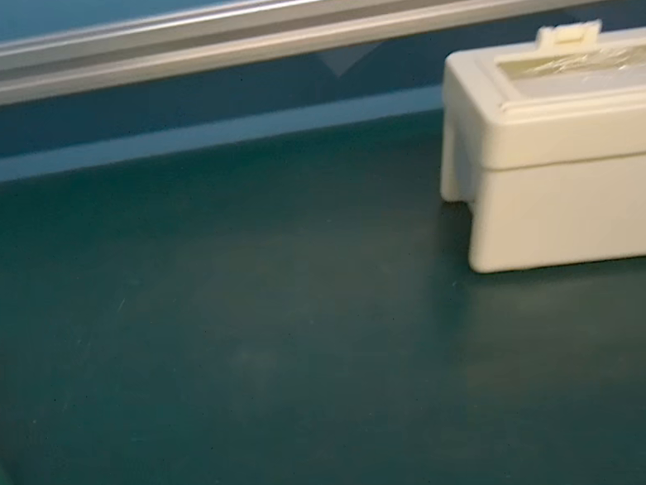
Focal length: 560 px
Query: Please tell me the depth of the point at <159, 313> as seen from the camera. A rough figure will do.
Result: Around 28 centimeters.
Query: The point at <370, 453> and the point at <485, 38>: which is further from the camera?
Result: I'd go with the point at <485, 38>.
Query: At what distance from the camera does the point at <547, 250> appear? A rough figure will do.
Result: Roughly 29 centimeters.
Query: What's the camera depth reading for the point at <257, 114>? A rough figure will do.
Result: Looks like 45 centimeters.
Query: Tell me if the point at <1, 151> is nearer to the camera than 100 centimeters.
Result: yes
